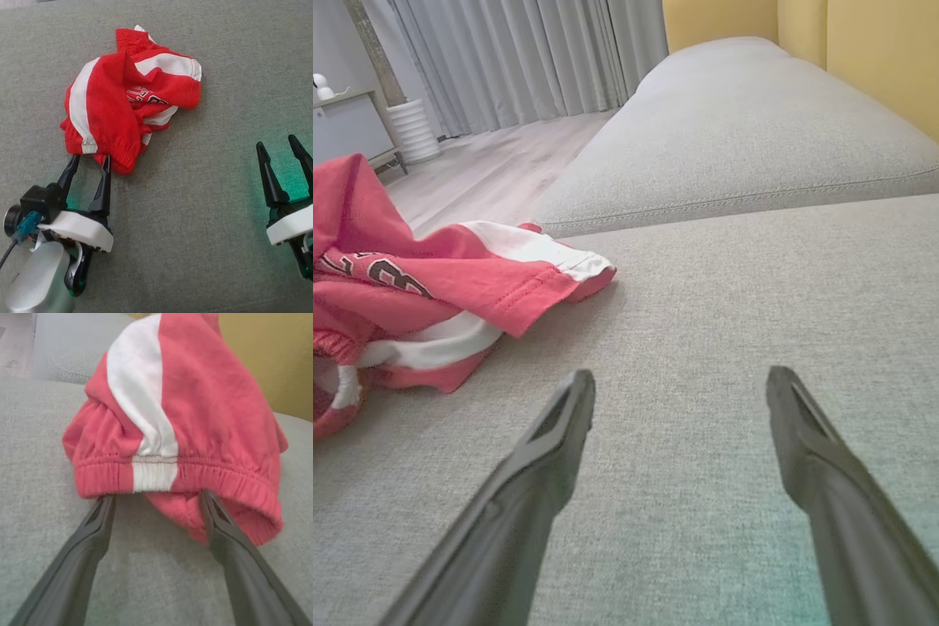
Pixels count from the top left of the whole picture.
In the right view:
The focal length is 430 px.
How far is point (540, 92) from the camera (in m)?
3.230
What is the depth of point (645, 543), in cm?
13.5
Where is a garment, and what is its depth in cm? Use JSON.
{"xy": [353, 296], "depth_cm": 18.2}
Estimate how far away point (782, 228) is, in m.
0.308
